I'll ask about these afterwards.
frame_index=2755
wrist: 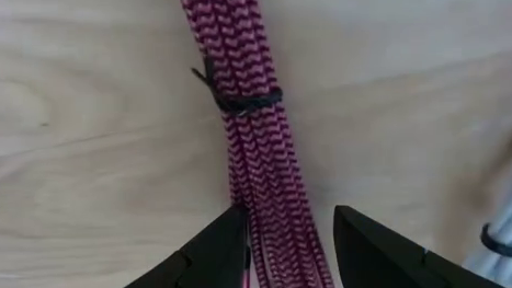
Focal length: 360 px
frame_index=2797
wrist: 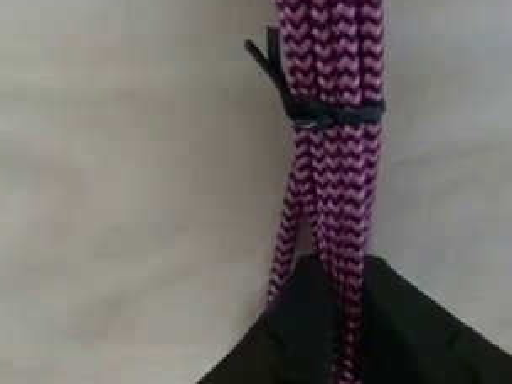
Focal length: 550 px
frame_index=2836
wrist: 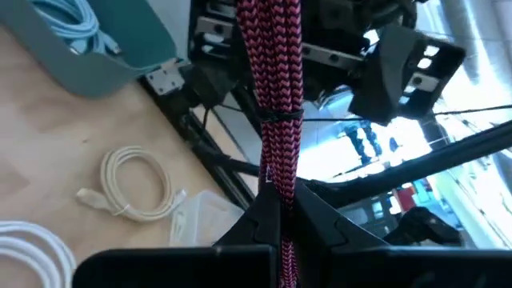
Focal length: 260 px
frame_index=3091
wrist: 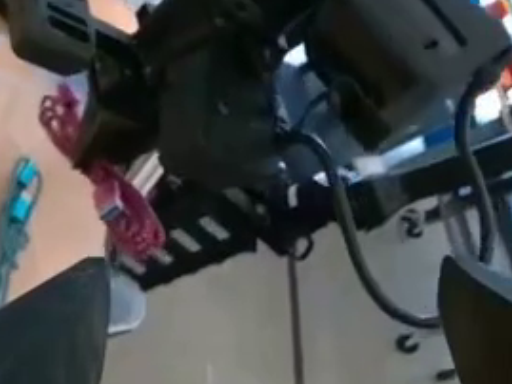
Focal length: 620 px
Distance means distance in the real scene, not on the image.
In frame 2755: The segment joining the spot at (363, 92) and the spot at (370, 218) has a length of 3.4 cm.
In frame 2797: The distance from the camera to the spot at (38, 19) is 8.2 cm.
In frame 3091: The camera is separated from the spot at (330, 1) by 26.3 cm.
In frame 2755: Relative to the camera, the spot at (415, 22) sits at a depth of 8.2 cm.
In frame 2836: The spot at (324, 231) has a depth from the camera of 6.6 cm.
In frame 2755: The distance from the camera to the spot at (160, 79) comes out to 8.5 cm.
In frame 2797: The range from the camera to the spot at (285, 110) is 8.7 cm.
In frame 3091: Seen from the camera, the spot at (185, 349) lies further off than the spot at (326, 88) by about 163.8 cm.
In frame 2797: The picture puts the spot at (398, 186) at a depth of 9.7 cm.
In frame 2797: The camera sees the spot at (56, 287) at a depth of 10.3 cm.
